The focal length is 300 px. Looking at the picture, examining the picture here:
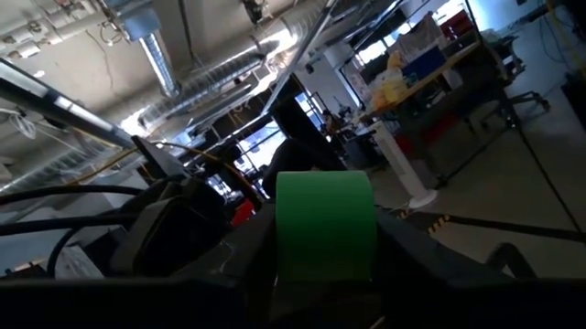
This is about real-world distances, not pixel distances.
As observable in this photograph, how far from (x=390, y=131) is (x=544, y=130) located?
1.367m

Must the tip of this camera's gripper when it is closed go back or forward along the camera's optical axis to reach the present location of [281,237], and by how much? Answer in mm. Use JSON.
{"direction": "back", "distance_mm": 19}

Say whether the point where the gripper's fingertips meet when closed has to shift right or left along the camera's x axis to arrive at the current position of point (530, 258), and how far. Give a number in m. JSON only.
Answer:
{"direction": "right", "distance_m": 1.238}

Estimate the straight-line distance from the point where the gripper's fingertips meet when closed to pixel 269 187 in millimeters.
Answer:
88

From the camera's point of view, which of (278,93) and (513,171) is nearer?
(513,171)

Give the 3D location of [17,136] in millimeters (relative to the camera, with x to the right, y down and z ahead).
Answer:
(-3178, -344, 3390)

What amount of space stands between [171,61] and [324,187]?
452.7 cm

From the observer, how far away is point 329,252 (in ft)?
0.297

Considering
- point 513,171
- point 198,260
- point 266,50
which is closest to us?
point 198,260

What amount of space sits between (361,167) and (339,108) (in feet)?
3.721

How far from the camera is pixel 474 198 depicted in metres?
2.429

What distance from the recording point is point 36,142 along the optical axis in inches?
140.81

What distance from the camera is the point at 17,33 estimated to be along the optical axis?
1939 millimetres

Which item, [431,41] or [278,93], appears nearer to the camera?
[431,41]

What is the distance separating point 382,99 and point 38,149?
408.4 centimetres

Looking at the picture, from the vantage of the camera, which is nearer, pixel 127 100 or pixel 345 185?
pixel 345 185

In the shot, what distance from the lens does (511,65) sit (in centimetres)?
330.6

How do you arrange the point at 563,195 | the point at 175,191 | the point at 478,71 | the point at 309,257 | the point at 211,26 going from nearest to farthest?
the point at 309,257, the point at 175,191, the point at 563,195, the point at 478,71, the point at 211,26

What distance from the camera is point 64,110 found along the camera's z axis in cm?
217.7

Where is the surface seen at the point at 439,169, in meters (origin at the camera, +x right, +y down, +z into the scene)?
(1.443, 0.029, 2.998)

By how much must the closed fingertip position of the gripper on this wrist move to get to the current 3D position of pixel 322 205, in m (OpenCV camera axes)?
(-0.002, -0.007, -0.018)

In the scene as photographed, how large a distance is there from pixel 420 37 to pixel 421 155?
1484 millimetres

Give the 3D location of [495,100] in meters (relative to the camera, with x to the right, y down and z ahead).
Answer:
(2.227, -0.742, 3.298)

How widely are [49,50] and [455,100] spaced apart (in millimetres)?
3915

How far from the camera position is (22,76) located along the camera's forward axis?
5.497 feet

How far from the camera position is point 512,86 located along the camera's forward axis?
3472mm

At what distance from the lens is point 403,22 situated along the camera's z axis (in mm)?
4848
